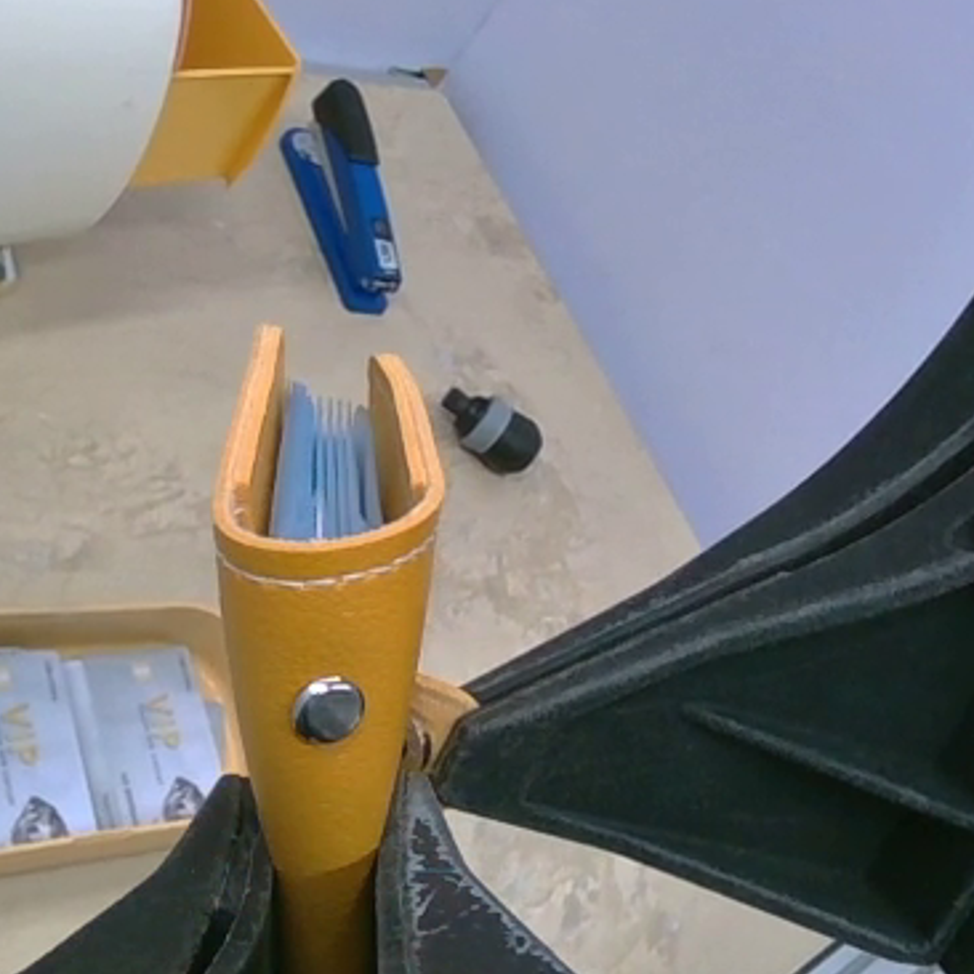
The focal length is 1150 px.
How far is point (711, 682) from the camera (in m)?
0.160
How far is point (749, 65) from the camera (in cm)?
77.1
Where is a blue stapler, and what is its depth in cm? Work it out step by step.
Pixel: (336, 171)
Edges: (314, 102), (383, 309)
Apparent span = √((383 - 314)² + (309 - 102)²) = 218 px
Actual span ≈ 14.7 cm
Distance = focal length · actual span / apparent span = 1150 · 14.7 / 218 = 77.5 cm
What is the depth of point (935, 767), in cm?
16.9
